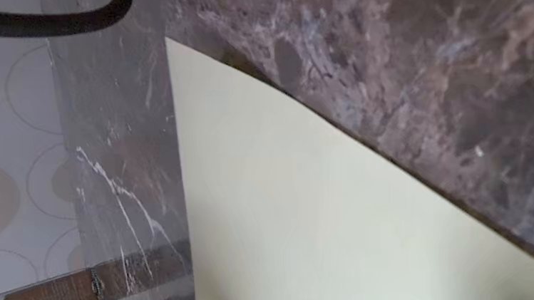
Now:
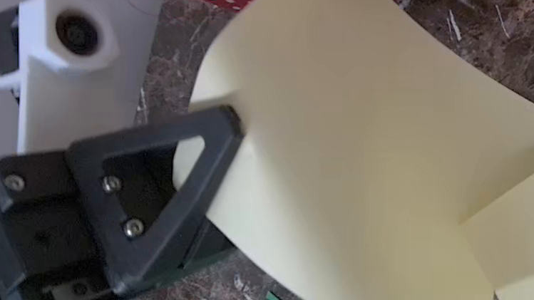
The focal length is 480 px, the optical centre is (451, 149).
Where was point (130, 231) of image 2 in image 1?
moved
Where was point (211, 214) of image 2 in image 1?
moved
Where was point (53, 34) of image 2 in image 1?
moved
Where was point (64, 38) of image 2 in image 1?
moved
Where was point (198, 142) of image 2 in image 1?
moved
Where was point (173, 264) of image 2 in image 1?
moved
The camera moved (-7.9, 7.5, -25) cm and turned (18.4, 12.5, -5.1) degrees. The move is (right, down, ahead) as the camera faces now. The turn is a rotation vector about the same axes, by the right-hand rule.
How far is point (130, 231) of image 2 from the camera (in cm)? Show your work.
Same point in image 1: it moved, so can't triangulate
Depth by eye ≈ 18.5 cm
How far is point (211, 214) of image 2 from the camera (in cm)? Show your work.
Same point in image 1: it moved, so can't triangulate
Depth by eye ≈ 19.0 cm
